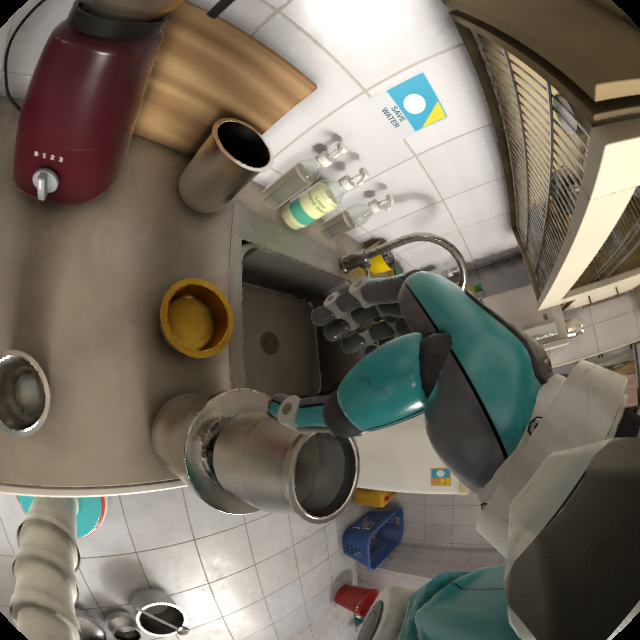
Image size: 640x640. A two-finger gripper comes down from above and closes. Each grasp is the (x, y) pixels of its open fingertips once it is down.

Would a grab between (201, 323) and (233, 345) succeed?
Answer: Yes

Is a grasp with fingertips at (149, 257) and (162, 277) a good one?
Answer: No

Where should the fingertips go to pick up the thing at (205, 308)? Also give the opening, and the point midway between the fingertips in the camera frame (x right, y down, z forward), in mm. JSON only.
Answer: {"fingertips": [[167, 283], [179, 304]], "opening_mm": 34, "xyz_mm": [-196, -35, 311]}

